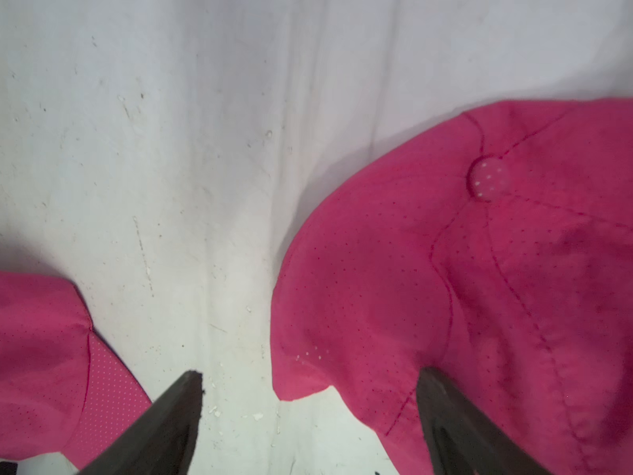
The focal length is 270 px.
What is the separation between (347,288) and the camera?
0.112 meters

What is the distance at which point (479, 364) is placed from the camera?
0.344ft

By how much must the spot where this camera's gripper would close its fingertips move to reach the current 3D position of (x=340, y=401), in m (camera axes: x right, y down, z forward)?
(0.017, 0.047, 0.074)

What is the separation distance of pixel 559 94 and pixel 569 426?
10.9 centimetres

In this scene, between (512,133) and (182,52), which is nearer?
(512,133)

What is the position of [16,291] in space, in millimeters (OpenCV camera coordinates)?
(-211, 35, 180)

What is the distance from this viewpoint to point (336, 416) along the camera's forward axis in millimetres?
175

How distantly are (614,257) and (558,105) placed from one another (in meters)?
0.053

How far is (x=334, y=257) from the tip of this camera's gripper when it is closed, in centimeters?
4.6

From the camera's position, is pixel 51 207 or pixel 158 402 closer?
pixel 158 402

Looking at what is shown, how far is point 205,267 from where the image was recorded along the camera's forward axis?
16.8 centimetres

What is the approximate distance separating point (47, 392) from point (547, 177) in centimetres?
32.2

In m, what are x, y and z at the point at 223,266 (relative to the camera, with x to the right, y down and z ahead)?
(-0.058, 0.017, 0.164)

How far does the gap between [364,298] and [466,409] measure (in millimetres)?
45

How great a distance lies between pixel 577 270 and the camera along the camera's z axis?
100mm

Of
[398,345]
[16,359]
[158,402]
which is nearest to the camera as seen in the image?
[158,402]

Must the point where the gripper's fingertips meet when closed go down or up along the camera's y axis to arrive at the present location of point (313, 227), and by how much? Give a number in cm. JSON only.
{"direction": "up", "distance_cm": 5.3}

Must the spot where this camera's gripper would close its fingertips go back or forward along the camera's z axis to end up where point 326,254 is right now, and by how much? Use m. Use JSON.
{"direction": "forward", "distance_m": 0.021}

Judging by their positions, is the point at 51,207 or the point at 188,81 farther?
the point at 51,207

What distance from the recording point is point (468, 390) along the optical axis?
95 millimetres

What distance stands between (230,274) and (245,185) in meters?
0.054

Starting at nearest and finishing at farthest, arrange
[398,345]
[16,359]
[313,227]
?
[398,345] < [313,227] < [16,359]

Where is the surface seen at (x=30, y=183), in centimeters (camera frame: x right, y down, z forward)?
(-20.9, -3.7, 18.6)

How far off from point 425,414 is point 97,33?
0.752ft

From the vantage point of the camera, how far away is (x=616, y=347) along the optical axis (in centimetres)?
9.2

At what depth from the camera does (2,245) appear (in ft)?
0.708

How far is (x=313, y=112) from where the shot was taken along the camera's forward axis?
0.125m
